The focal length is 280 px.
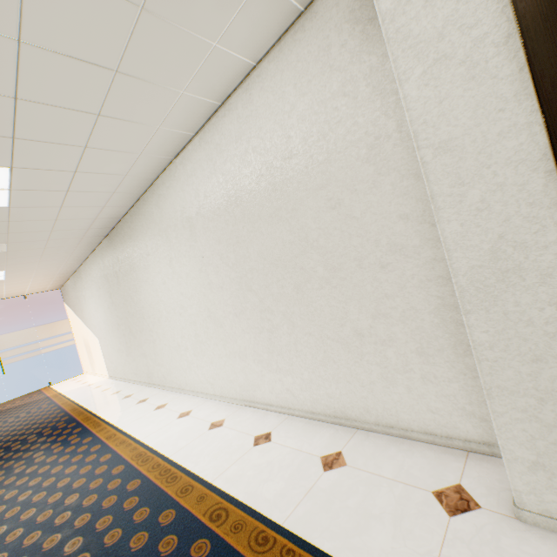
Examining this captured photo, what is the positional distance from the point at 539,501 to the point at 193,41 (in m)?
3.11

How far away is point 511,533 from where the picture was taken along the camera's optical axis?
1198 millimetres

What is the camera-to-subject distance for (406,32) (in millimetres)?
1176

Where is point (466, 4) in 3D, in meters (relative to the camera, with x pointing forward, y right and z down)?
(1.04, 0.70, -1.02)

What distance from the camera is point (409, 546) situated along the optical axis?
4.14 feet

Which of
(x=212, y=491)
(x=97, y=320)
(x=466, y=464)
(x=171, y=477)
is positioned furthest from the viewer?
(x=97, y=320)

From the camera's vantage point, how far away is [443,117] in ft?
3.77

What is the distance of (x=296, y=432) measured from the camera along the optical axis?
2.42 metres

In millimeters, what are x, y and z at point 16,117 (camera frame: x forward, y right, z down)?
(2070, -1944, -1194)

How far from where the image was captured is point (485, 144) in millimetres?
1076

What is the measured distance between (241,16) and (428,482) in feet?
9.92

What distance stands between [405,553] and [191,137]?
352 centimetres

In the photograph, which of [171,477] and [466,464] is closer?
[466,464]

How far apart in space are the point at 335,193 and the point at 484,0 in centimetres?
111

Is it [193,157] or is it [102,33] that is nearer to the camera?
[102,33]

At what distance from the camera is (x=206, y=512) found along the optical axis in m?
1.79

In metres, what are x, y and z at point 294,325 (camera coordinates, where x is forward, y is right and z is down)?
(2.49, 0.14, 0.42)

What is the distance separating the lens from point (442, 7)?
108 centimetres

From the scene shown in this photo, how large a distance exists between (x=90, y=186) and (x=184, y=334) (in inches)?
86.9

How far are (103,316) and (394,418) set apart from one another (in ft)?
22.4

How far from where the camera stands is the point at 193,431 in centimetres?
298

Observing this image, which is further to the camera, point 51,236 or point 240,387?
point 51,236

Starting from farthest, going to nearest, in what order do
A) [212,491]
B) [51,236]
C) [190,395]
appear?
[51,236] > [190,395] > [212,491]
